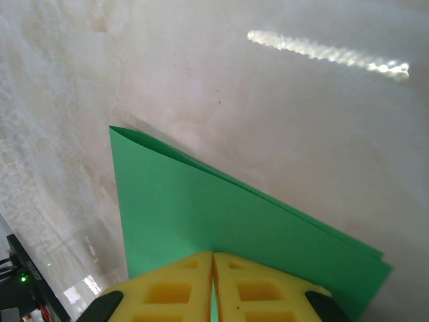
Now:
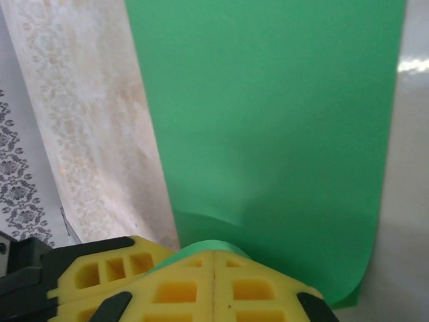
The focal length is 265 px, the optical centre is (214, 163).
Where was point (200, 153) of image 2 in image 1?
hidden
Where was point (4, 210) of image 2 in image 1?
out of view
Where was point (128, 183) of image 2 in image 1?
[80, 230]
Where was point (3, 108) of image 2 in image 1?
out of view
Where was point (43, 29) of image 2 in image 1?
out of view
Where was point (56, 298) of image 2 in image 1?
out of view
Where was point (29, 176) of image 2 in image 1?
out of view
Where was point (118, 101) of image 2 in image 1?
[78, 167]
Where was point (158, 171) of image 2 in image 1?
[120, 251]
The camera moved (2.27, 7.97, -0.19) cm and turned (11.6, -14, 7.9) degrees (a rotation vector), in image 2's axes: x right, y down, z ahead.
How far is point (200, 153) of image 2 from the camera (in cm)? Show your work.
Match in image 1: hidden, so can't triangulate
Estimated depth ≈ 11.0 cm
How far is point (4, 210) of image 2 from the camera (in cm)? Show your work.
Match in image 1: out of view, so can't triangulate
Estimated depth ≈ 54.7 cm
